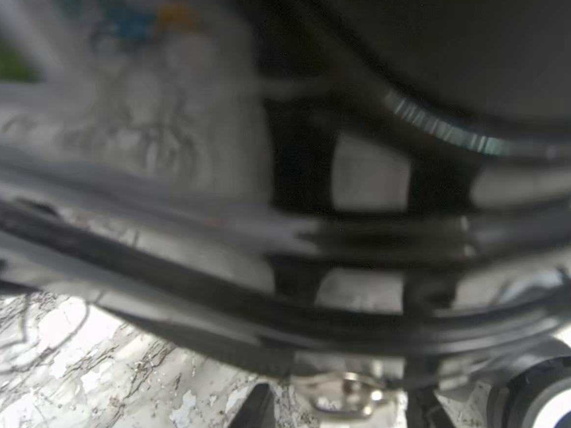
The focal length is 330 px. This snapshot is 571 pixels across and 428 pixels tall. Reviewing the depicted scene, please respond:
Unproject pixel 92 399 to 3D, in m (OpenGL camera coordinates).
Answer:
(-0.101, -0.093, -0.194)

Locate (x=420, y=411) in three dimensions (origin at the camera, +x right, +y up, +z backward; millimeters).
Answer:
(36, -48, -83)

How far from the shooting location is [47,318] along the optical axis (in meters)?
0.22

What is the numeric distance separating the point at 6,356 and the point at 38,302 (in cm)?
3.0

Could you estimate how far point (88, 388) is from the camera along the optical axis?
198 millimetres

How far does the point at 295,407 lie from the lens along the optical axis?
0.17 metres

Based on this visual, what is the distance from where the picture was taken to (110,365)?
0.20 m

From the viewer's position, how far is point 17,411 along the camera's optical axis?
0.657 ft

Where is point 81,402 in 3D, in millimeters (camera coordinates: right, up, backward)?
(-106, -94, -195)

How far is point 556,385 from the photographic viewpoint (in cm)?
11.1

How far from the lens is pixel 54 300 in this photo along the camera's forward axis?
22.8cm

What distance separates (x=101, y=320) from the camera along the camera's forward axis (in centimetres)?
21.6

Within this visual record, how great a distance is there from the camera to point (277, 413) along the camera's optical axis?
0.557 ft
